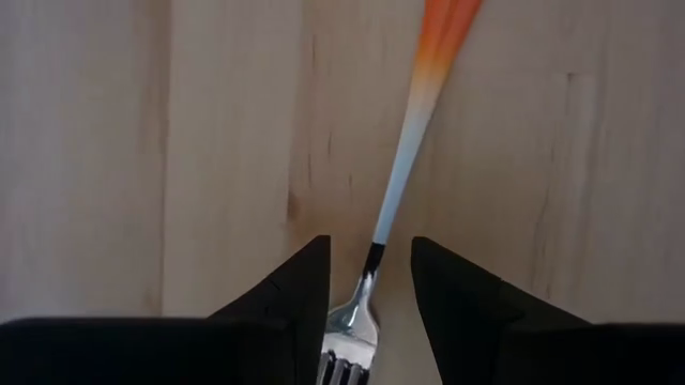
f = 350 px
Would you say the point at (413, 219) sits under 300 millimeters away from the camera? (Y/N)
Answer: Y
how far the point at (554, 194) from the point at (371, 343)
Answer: 79 millimeters
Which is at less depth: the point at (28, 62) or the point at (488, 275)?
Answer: the point at (488, 275)
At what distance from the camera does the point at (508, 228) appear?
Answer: 114 millimeters
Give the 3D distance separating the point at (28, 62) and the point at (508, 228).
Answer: 186 millimeters
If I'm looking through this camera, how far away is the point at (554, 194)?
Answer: 112 millimeters
